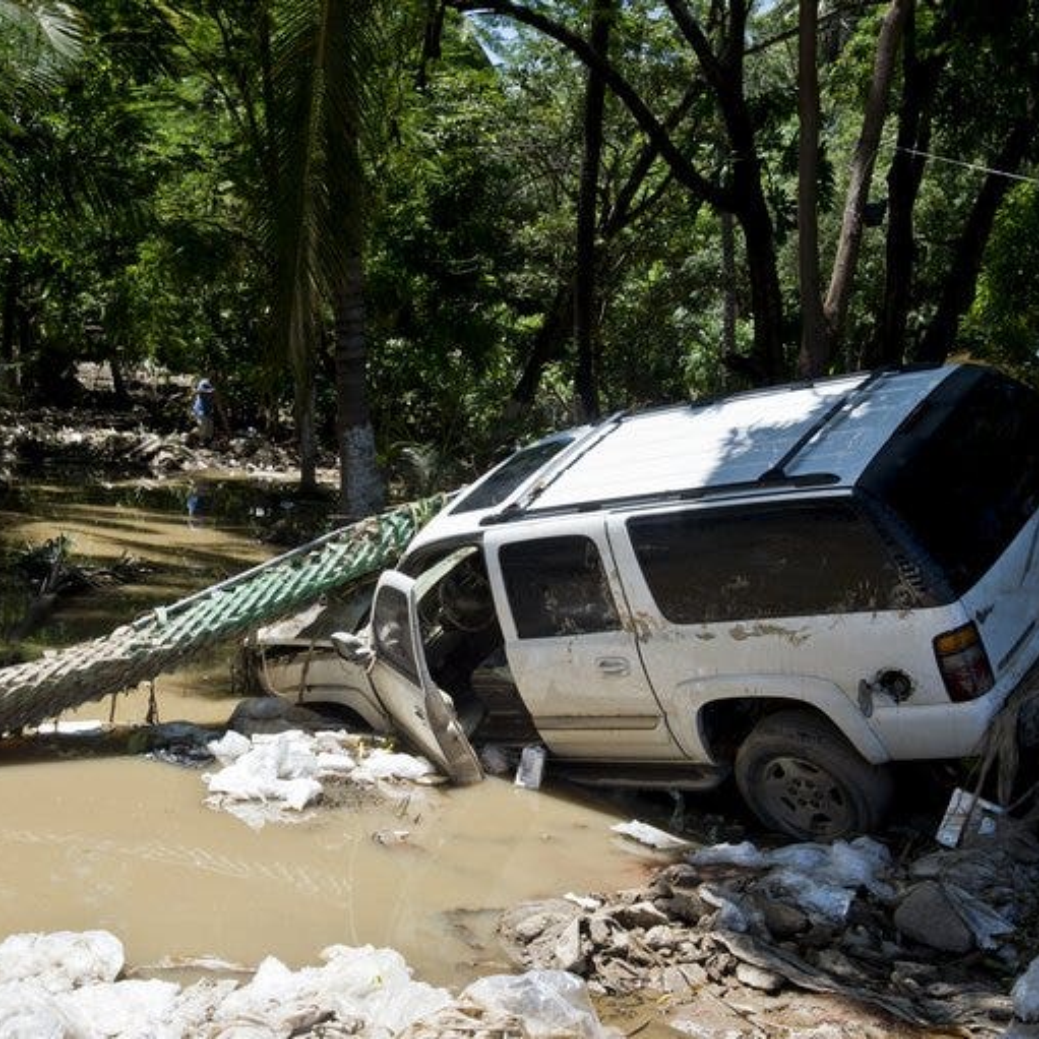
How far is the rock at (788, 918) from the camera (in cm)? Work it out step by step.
Endpoints: (764, 923), (810, 923)
Real span ~ 17.5 cm
Apparent span = 810 - 764 = 46 px
Focal length ~ 1310 px
Depth = focal length * real span / apparent span = 1310 * 17.5 / 46 = 498.4 cm
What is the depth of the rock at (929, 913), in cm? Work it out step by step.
Endpoints: (918, 882), (962, 954)
Real span ~ 31.3 cm
Apparent span = sqrt((962 - 918)**2 + (954 - 882)**2) = 84 px
Depth = focal length * real span / apparent span = 1310 * 31.3 / 84 = 488.1 cm
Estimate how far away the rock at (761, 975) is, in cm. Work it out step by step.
Endpoints: (734, 970), (781, 987)
Real span ~ 17.7 cm
Apparent span = sqrt((781 - 734)**2 + (987 - 970)**2) = 50 px
Depth = focal length * real span / apparent span = 1310 * 17.7 / 50 = 463.7 cm
